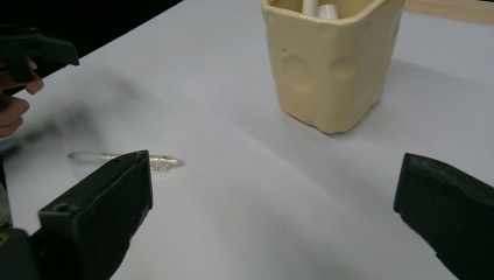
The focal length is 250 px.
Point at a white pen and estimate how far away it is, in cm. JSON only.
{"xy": [162, 162], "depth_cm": 25.2}
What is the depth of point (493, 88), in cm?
21.9
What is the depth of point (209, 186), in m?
0.226
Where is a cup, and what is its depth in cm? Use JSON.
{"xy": [331, 54], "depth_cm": 16.5}
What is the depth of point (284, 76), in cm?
21.5
